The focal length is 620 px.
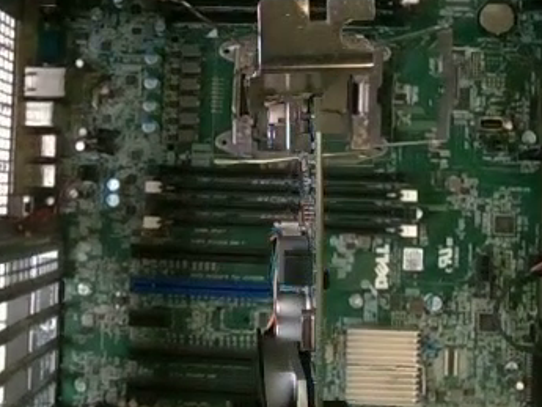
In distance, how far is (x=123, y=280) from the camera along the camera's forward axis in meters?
0.376

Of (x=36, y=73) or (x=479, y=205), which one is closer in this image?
(x=36, y=73)

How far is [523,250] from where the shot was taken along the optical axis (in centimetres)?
37.2

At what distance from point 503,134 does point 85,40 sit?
259 millimetres

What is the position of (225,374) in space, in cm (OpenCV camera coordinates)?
(-2.8, 10.3, 37.4)

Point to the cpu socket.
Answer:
(303, 80)

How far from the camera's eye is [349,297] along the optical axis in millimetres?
374

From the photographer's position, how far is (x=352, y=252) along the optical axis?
14.70 inches

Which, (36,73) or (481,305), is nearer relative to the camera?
(36,73)

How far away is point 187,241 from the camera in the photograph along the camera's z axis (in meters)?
0.374

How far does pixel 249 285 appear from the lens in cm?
37.4

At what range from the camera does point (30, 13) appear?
35.7 cm

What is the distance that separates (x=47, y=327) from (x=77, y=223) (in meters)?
0.064

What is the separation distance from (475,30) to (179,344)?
25.9 centimetres

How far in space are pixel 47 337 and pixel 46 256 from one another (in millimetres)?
48

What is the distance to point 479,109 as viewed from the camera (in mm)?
372

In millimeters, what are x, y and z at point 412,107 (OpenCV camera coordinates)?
(84, -57, 373)

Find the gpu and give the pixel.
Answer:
(307,267)
